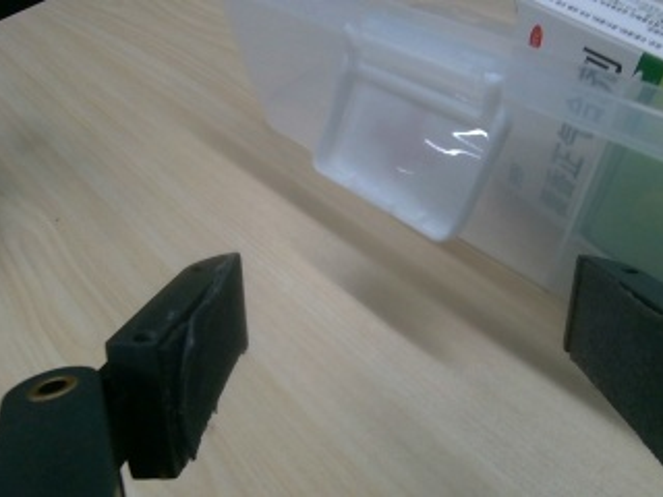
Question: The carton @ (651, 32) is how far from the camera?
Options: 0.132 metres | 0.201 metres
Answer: 0.132 metres

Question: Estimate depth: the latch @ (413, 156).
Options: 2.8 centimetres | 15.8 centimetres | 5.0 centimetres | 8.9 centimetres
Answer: 15.8 centimetres

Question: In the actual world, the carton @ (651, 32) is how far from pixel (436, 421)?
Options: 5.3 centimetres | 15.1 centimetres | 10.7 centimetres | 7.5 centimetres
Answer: 15.1 centimetres

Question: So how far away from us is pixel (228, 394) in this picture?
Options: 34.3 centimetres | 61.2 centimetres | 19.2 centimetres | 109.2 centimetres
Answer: 19.2 centimetres

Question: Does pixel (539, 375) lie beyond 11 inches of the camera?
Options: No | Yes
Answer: No

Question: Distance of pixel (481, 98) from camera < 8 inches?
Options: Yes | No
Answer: Yes

